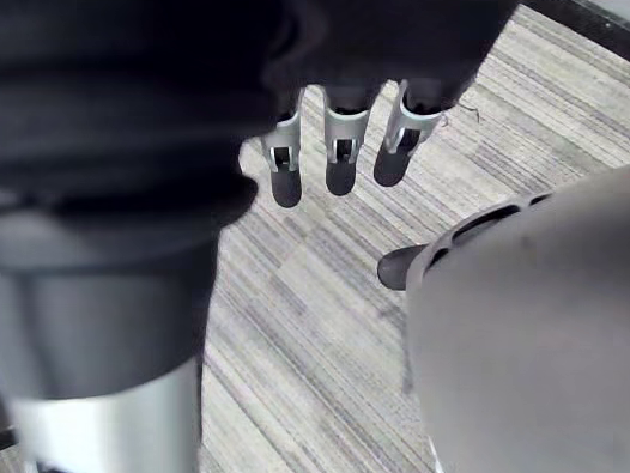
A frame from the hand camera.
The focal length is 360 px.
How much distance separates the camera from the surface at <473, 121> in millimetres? 642
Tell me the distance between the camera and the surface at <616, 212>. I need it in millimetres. 128
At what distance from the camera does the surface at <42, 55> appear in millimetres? 36
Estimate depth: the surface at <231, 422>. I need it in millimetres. 661
